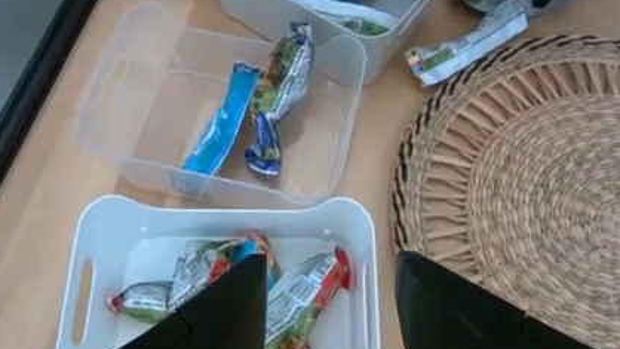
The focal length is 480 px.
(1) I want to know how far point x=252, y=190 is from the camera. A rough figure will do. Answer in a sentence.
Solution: The distance from the camera to point x=252, y=190 is 0.34 meters.
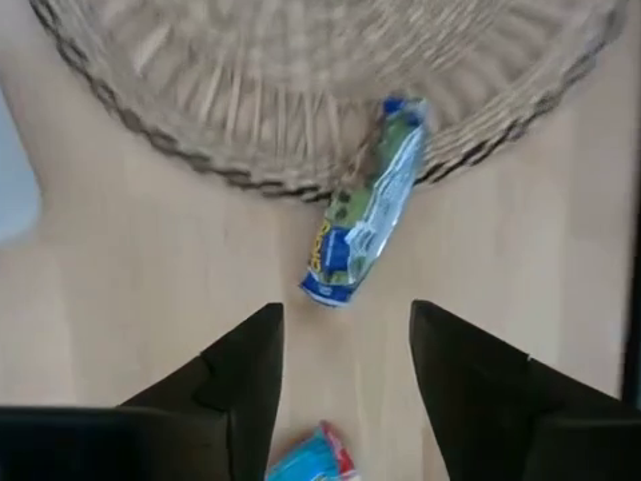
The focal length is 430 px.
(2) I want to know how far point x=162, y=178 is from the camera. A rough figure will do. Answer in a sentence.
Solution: The distance from the camera to point x=162, y=178 is 0.27 meters.
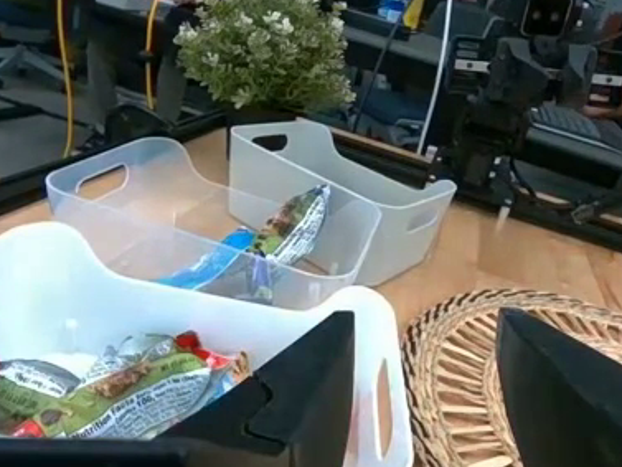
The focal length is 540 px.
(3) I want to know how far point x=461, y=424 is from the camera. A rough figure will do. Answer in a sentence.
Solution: The distance from the camera to point x=461, y=424 is 0.33 meters.
